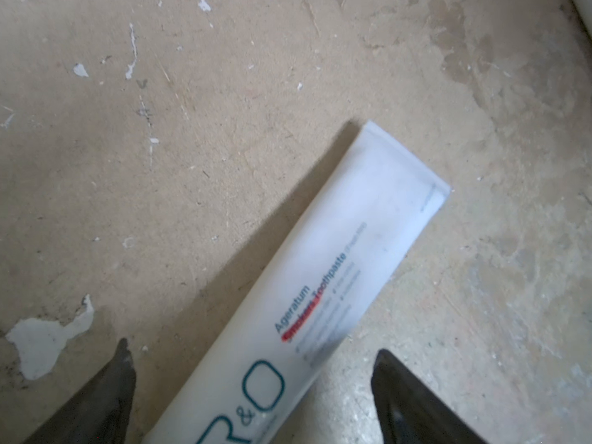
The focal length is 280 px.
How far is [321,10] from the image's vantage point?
0.527 ft

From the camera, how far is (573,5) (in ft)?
0.718

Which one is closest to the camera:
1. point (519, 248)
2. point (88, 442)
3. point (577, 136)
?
point (88, 442)

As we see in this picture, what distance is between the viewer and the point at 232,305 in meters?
0.116

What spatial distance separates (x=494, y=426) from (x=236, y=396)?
0.119m

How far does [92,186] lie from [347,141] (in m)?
0.122

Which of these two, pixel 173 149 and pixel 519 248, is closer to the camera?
pixel 173 149

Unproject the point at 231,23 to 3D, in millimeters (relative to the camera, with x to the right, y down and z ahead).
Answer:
(-36, -101, 143)

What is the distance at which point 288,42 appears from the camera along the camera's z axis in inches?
5.90

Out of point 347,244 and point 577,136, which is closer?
point 347,244

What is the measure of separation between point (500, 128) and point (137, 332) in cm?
21.2

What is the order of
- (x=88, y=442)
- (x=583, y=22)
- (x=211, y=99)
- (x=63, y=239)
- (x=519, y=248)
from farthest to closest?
(x=583, y=22), (x=519, y=248), (x=211, y=99), (x=63, y=239), (x=88, y=442)

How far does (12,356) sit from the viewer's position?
0.090 metres

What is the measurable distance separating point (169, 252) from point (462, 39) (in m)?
0.207

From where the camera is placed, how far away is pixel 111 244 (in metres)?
0.106

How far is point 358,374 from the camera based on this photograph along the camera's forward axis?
0.125m

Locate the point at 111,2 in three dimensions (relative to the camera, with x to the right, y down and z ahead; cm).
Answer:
(-9.5, -10.6, 12.7)

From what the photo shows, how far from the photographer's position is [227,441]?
8.2 centimetres

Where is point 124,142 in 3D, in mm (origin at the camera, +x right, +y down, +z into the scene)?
(-78, -34, 116)

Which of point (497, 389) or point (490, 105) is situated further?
point (490, 105)

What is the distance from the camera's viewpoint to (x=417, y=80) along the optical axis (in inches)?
6.60

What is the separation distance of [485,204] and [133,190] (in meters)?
0.175

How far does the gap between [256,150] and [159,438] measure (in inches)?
4.32
